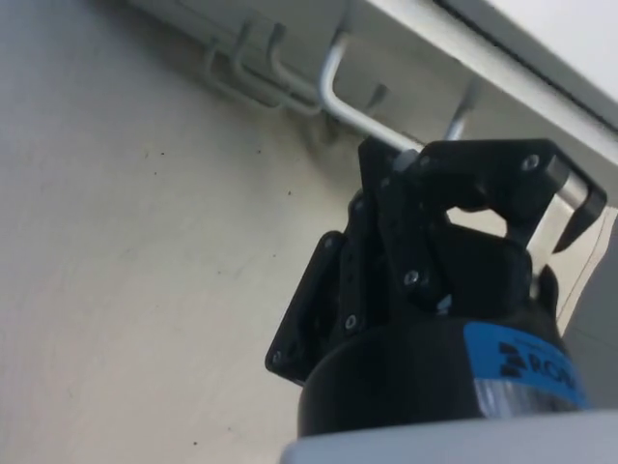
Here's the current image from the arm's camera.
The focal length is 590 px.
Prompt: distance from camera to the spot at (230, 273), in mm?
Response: Roughly 535 mm

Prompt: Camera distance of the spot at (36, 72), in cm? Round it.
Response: Roughly 45 cm

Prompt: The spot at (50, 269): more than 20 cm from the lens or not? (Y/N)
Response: Y

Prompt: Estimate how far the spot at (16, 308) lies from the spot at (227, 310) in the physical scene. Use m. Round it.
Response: Roughly 0.17 m

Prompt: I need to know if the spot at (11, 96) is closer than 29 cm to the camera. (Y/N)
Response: N

